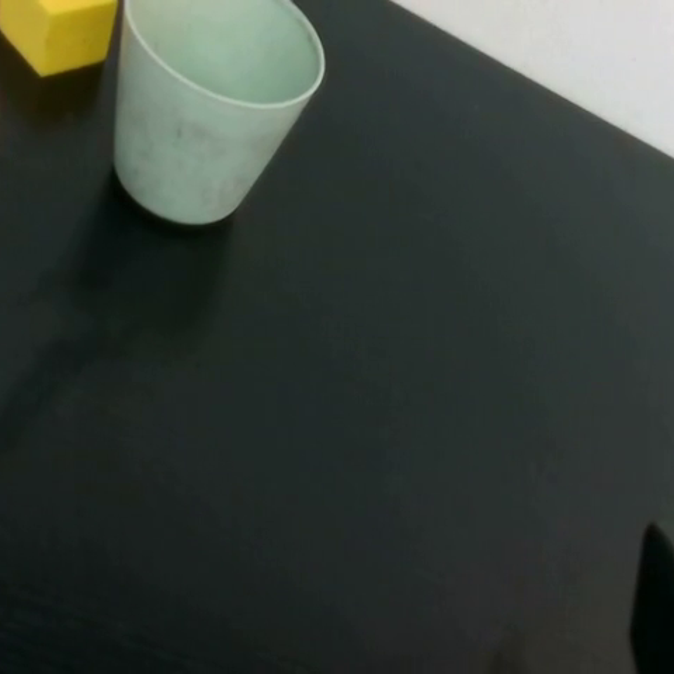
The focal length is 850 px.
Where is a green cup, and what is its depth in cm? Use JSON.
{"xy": [212, 106], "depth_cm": 31.7}
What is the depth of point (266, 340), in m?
0.371
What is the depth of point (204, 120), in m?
0.323
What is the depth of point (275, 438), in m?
0.346
